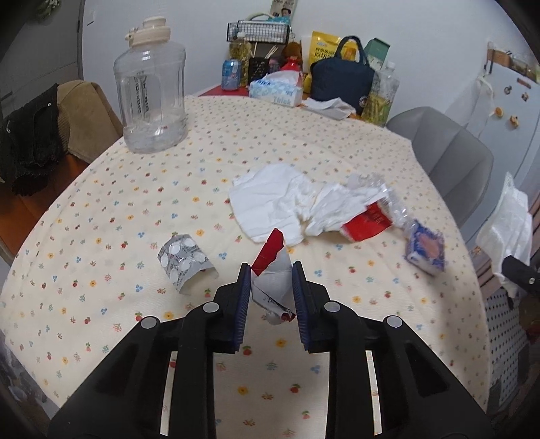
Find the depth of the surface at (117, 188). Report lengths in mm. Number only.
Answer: 225
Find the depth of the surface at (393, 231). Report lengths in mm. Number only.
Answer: 235
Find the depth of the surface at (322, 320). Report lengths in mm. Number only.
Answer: 72
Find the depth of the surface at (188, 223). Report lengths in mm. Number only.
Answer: 203
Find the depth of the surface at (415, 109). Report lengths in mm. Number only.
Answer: 596
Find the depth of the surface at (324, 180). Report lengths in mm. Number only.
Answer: 287
